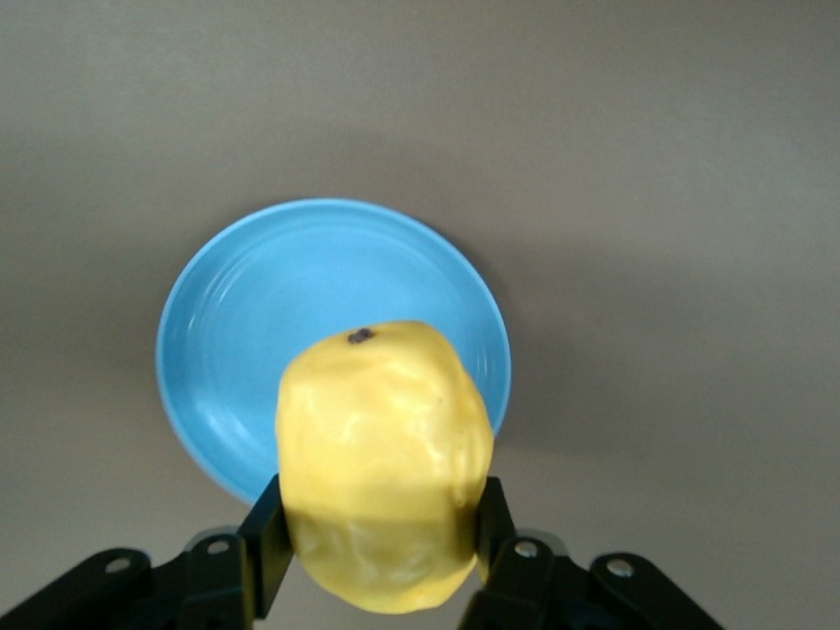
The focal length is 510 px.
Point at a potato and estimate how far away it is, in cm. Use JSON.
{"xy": [383, 466], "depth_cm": 12.8}
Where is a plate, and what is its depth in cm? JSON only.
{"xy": [236, 315], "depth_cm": 29.1}
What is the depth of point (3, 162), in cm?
27.1
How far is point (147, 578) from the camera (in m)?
0.108
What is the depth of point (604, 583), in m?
0.103
